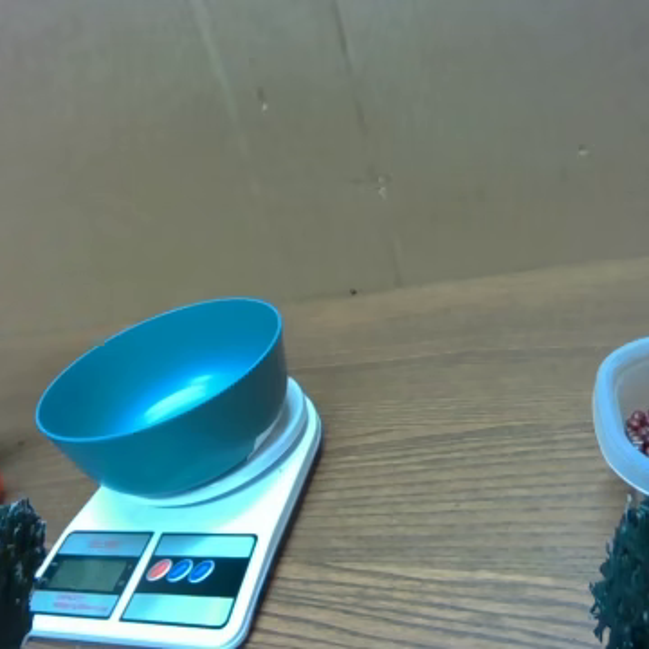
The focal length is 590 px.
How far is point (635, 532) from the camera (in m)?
0.088
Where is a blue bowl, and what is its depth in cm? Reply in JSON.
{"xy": [164, 424], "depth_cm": 31.4}
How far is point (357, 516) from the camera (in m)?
0.356
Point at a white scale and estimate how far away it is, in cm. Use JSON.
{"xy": [152, 574], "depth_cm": 33.4}
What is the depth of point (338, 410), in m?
0.466
